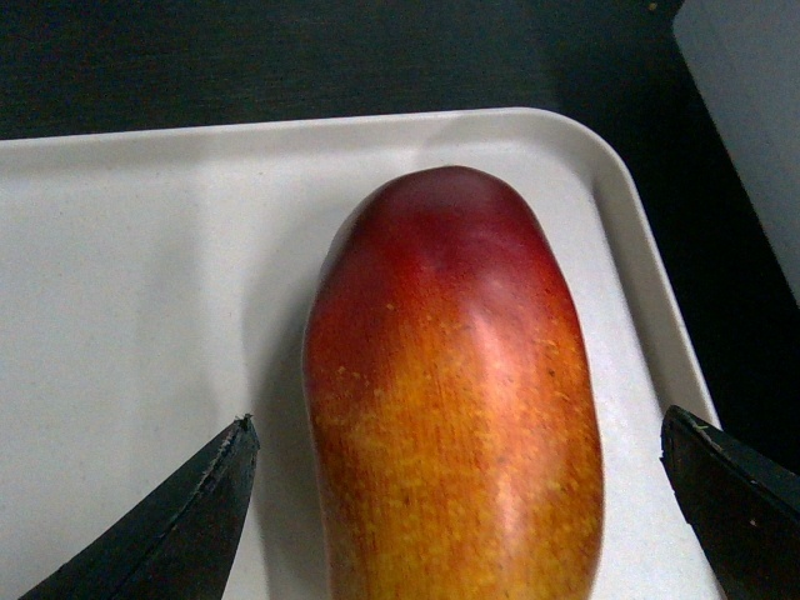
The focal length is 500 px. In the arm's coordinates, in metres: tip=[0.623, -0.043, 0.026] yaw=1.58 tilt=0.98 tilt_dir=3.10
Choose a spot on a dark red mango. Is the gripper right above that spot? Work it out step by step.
Dark red mango: pixel (450, 376)
Going straight down, the gripper lands at: (456, 424)
Error right in the image: about -0.004 m
Error up in the image: about 0.004 m
Image right, in the arm's axes = (cos(yaw), sin(yaw)) = (cos(1.58), sin(1.58)) = (-0.009, 1.000)
Image up, in the arm's axes = (-sin(yaw), cos(yaw)) = (-1.000, -0.009)
Move = error right * image right + error up * image up = -0.004 * (-0.009, 1.000) + 0.004 * (-1.000, -0.009) = (-0.004, -0.004) m
Target = tip + move = (0.623, -0.043) + (-0.004, -0.004) = (0.619, -0.047) m
Distance to move = sqrt((-0.004)^2 + (-0.004)^2) = 0.006 m
Lined up (within 0.02 m)? 0.006 < 0.02, so yes
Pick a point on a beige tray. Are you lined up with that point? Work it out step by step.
Beige tray: pixel (126, 250)
Going straight down, the gripper lands at: (456, 424)
Error right in the image: about -0.092 m
Error up in the image: about 0.062 m
Image right, in the arm's axes = (cos(yaw), sin(yaw)) = (cos(1.58), sin(1.58)) = (-0.009, 1.000)
Image up, in the arm's axes = (-sin(yaw), cos(yaw)) = (-1.000, -0.009)
Move = error right * image right + error up * image up = -0.092 * (-0.009, 1.000) + 0.062 * (-1.000, -0.009) = (-0.061, -0.093) m
Target = tip + move = (0.623, -0.043) + (-0.061, -0.093) = (0.562, -0.136) m
Distance to move = sqrt((-0.061)^2 + (-0.093)^2) = 0.111 m
Lined up (within 0.02 m)? 0.111 >= 0.02, so no
